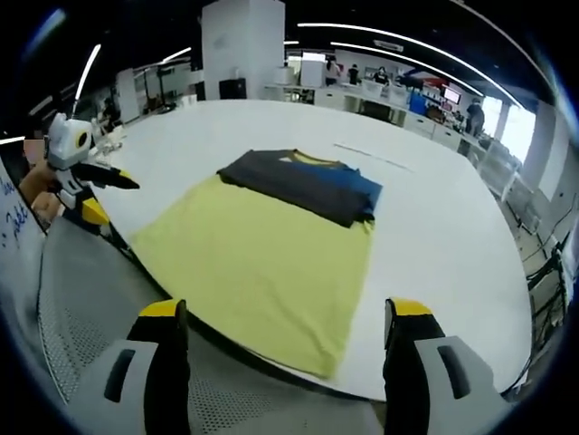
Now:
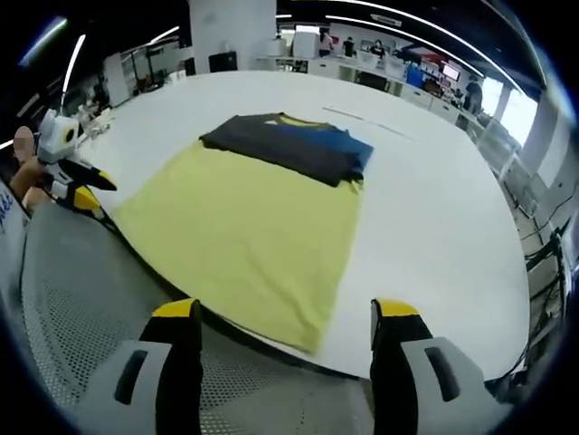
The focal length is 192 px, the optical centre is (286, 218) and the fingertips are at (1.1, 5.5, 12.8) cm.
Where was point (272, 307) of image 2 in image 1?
[291, 338]
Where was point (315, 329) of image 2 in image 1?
[331, 358]
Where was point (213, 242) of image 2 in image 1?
[232, 276]
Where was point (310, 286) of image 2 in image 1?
[326, 319]
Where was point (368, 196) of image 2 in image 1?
[378, 233]
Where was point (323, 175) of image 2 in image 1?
[337, 216]
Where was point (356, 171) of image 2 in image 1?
[368, 212]
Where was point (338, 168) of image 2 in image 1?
[351, 208]
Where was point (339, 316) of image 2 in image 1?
[354, 346]
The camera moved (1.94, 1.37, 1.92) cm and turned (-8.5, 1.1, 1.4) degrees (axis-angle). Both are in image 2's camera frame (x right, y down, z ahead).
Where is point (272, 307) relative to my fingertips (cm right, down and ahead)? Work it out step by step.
Same point in image 1: (291, 338)
Lens distortion: too large to triangulate
Depth ≈ 17.5 cm
Right of the camera ≈ -1.3 cm
Down from the camera ≈ 8.8 cm
Offset = (right, down, depth) - fingertips = (-1.3, 8.8, 17.5) - (1.1, 5.5, 12.8) = (-2.4, 3.3, 4.7) cm
Between the fingers? no
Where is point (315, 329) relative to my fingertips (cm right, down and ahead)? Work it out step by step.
Same point in image 1: (331, 358)
Lens distortion: too large to triangulate
Depth ≈ 16.1 cm
Right of the camera ≈ 2.9 cm
Down from the camera ≈ 10.7 cm
Offset = (right, down, depth) - fingertips = (2.9, 10.7, 16.1) - (1.1, 5.5, 12.8) = (1.8, 5.2, 3.3) cm
Between the fingers? no
